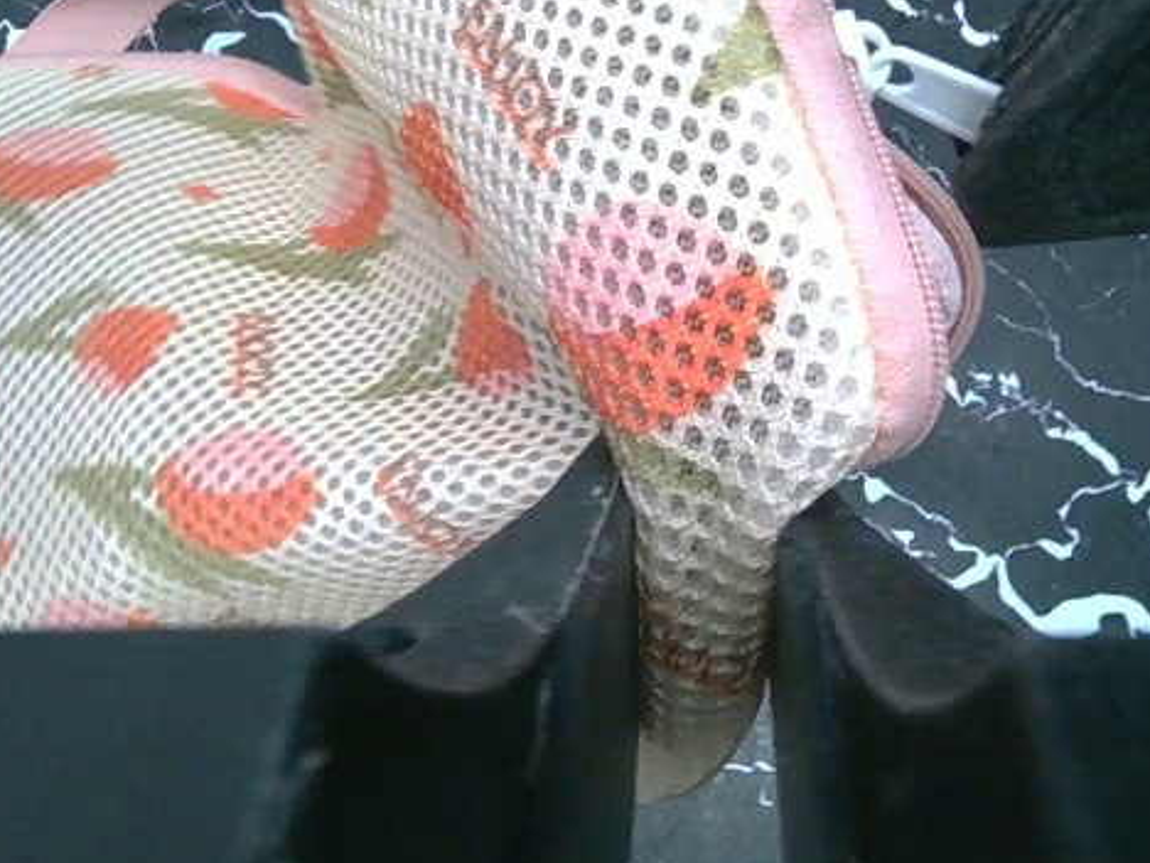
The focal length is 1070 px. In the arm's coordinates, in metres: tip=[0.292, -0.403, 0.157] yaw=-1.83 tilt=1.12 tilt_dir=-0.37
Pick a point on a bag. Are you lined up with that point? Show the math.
Bag: at (175, 328)
Where the gripper would land if lowered straight down: (704, 448)
Error right in the picture ≈ -0.073 m
Error up in the picture ≈ 0.016 m
Picture right, in the arm's axes = (cos(yaw), sin(yaw)) = (cos(-1.83), sin(-1.83)) = (-0.256, -0.967)
Picture up, in the arm's axes = (-sin(yaw), cos(yaw)) = (0.967, -0.256)
Move = error right * picture right + error up * picture up = -0.073 * (-0.256, -0.967) + 0.016 * (0.967, -0.256) = (0.034, 0.066) m
Goal = tip + move = (0.292, -0.403) + (0.034, 0.066) = (0.326, -0.337) m
Length of the move = sqrt(0.034^2 + 0.066^2) = 0.074 m
Lined up (within 0.02 m)? 0.074 >= 0.02, so no
